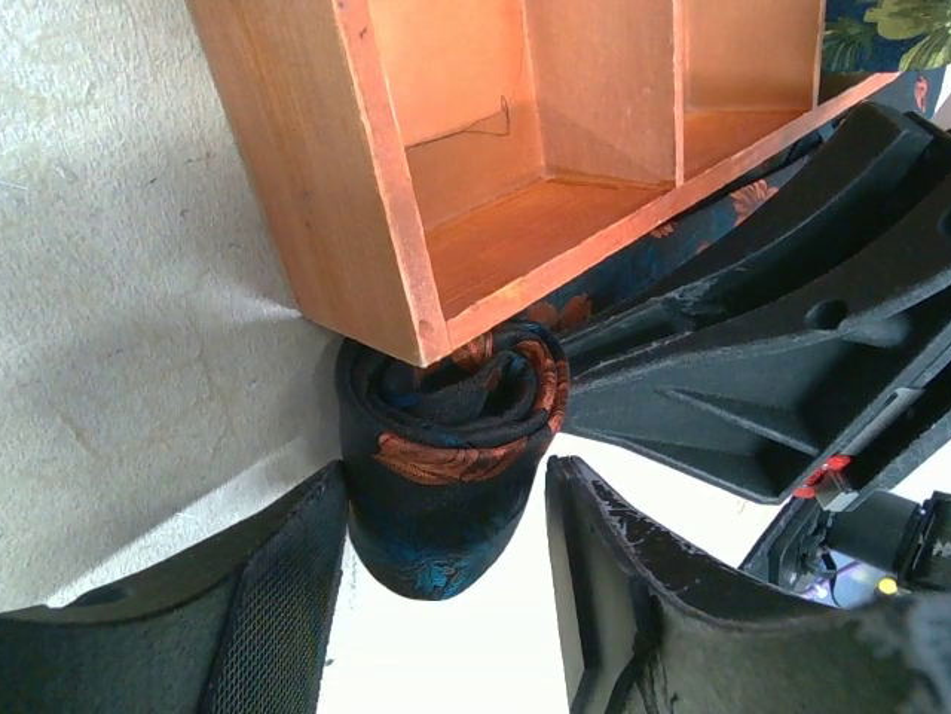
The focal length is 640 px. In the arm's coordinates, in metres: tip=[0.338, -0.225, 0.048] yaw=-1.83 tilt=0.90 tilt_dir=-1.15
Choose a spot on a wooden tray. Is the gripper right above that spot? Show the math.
Wooden tray: at (479, 137)
Where the gripper would land: (457, 471)
Gap right in the picture ≈ 0.035 m
Gap up in the picture ≈ 0.074 m
Picture right, in the arm's axes = (cos(yaw), sin(yaw)) = (cos(-1.83), sin(-1.83)) = (-0.256, -0.967)
Picture up, in the arm's axes = (-sin(yaw), cos(yaw)) = (0.967, -0.256)
Move = gap right × picture right + gap up × picture up = 0.035 × (-0.256, -0.967) + 0.074 × (0.967, -0.256) = (0.063, -0.053) m
Goal = tip + move = (0.338, -0.225) + (0.063, -0.053) = (0.401, -0.278) m
Distance to move = √(0.063² + (-0.053)²) = 0.082 m
Lined up (within 0.02 m)? 0.082 ≥ 0.02, so no
